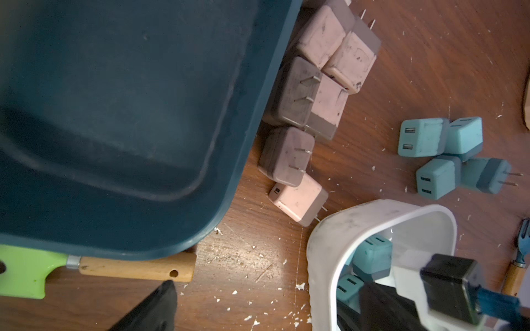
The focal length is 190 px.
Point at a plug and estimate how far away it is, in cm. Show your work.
Location: (288, 149)
Endpoints: (276, 181), (296, 128)
Span in the image = √((296 − 276)² + (181 − 128)²) = 57 px
True span ≈ 4.1 cm
Depth = focal length × true span / span in the image = 190 × 4.1 / 57 = 13.7 cm
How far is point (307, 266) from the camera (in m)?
0.233
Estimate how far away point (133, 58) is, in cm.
13.5
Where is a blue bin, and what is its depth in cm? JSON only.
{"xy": [137, 84], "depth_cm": 13.9}
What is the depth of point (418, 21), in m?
0.208
